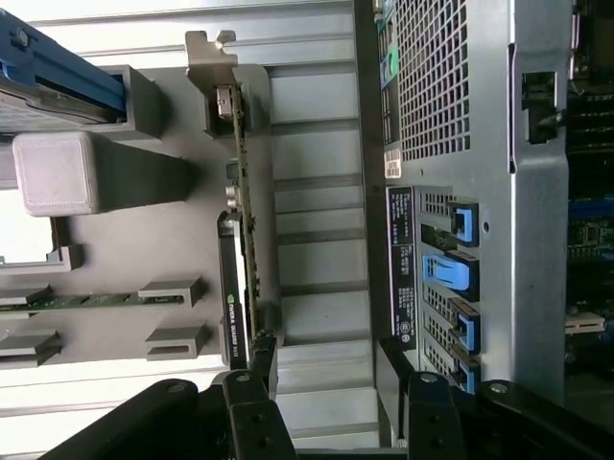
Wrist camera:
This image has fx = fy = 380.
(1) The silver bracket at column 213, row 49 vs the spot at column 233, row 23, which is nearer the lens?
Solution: the silver bracket at column 213, row 49
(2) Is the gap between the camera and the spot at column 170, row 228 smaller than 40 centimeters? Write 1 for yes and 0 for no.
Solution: 1
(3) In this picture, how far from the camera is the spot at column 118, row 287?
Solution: 27.7 centimeters
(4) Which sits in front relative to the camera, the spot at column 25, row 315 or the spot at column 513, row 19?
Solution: the spot at column 513, row 19
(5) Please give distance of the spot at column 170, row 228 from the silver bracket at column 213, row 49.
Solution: 15.9 centimeters
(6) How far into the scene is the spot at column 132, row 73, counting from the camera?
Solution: 22.1 centimeters
